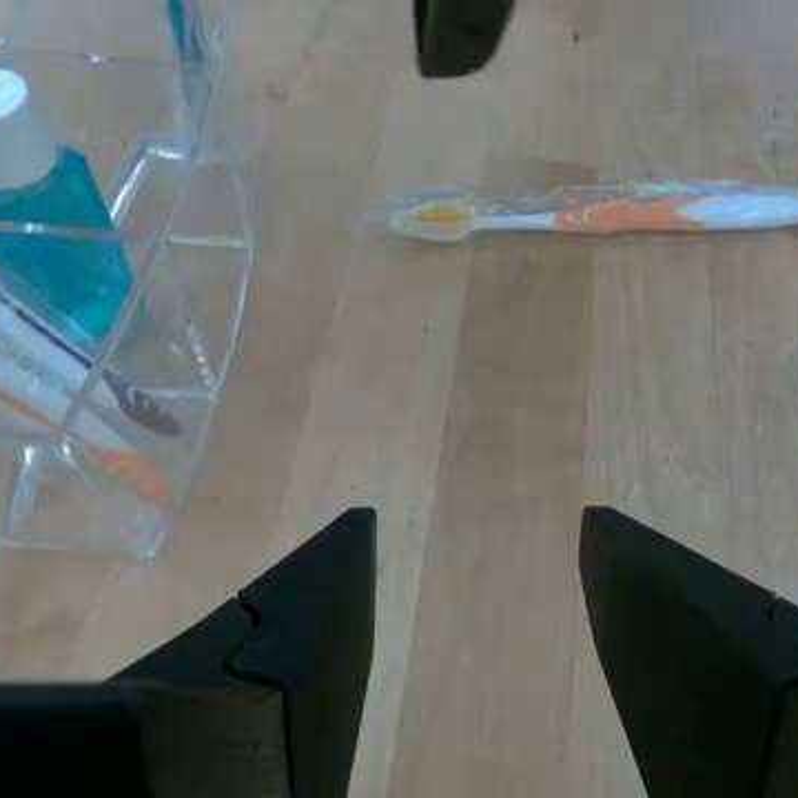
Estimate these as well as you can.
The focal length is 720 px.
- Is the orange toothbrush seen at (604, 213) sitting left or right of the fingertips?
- Right
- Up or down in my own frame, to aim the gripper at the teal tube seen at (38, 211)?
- Up
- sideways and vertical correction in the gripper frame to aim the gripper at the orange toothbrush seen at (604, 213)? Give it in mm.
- 67 millimeters right; 30 millimeters up
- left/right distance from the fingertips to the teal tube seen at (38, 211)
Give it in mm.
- 111 millimeters left
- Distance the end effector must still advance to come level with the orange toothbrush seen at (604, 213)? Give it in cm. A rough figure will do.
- 20 centimeters
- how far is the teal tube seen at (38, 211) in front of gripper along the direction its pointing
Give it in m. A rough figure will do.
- 0.10 meters
